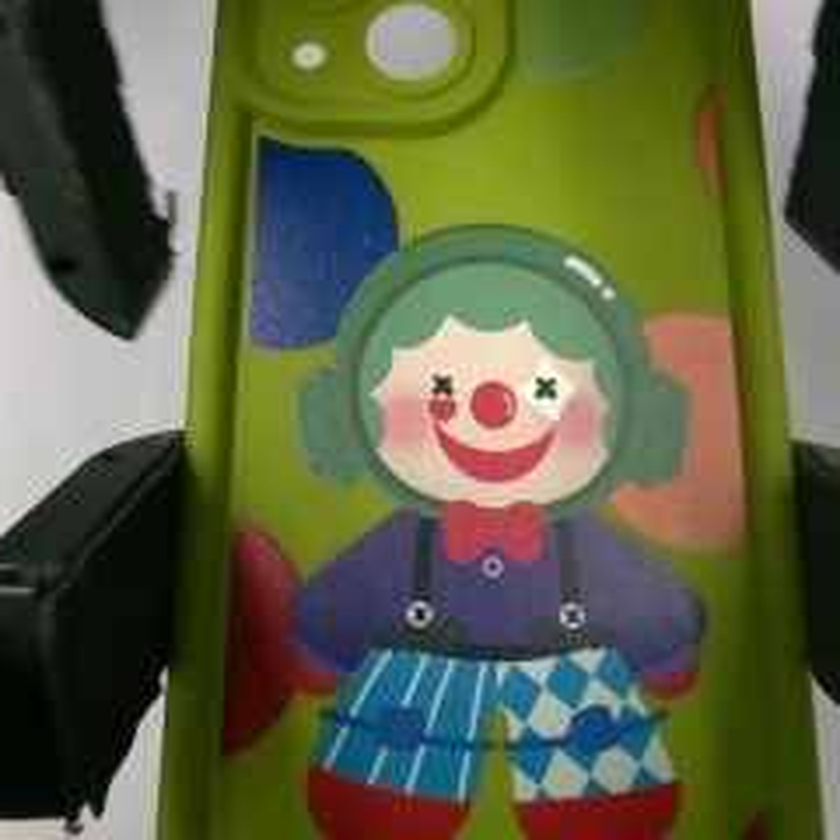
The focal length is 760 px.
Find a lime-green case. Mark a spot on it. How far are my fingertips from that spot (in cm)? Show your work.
Where the fingertips would meet: at (465, 464), depth ≈ 11.2 cm
Lime-green case: at (491, 617), depth ≈ 7.9 cm
Ahead = object depth - fingertip depth = 7.9 - 11.2 = -3.3 cm
Right of the fingertips ≈ 0.0 cm
Down from the fingertips ≈ 1.4 cm
Straight-line distance = √(ahead² + right² + down²) = √((-3.3)² + 0.0² + 1.4²) = 3.6 cm
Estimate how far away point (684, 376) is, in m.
0.085
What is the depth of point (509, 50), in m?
0.094
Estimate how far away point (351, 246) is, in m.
0.089
